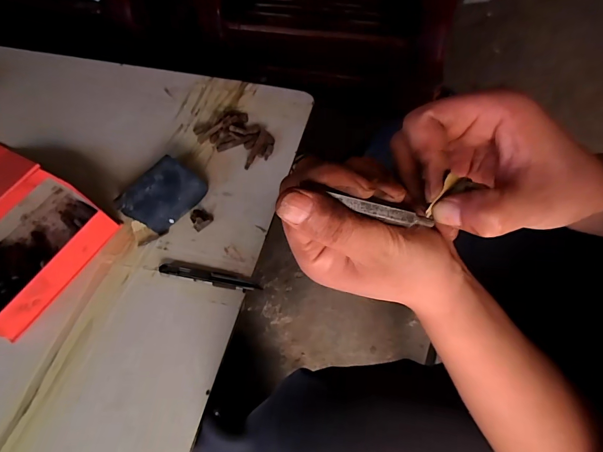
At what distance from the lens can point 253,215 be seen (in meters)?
0.551

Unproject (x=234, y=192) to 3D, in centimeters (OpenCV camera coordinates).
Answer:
(-10.5, -5.3, 57.4)

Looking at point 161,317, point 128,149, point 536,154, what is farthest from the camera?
point 128,149

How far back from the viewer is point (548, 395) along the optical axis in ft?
0.804

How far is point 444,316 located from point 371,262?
6.8cm

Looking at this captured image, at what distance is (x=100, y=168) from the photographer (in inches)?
24.35

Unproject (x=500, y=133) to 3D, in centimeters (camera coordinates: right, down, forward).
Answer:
(10.0, -4.7, 18.4)

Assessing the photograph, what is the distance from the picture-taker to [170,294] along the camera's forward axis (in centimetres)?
49.7

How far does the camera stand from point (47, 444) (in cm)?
42.3

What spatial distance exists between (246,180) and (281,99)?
0.176 metres

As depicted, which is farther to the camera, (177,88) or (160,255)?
(177,88)

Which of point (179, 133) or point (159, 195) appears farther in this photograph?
point (179, 133)

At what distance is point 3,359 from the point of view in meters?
0.477

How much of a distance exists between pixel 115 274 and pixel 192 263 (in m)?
0.109

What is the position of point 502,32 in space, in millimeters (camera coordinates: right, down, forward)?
(713, -689, 1293)

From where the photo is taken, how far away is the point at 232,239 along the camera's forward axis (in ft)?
1.756

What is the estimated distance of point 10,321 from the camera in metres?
0.464

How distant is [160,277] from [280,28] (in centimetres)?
76.7

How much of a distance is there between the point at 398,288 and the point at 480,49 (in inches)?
54.09

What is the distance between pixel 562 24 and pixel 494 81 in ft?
1.338

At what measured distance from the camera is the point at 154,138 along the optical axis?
2.074 ft

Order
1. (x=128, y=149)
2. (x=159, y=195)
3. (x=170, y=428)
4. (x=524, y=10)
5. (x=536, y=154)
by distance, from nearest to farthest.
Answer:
(x=536, y=154)
(x=170, y=428)
(x=159, y=195)
(x=128, y=149)
(x=524, y=10)

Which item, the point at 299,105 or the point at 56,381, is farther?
the point at 299,105
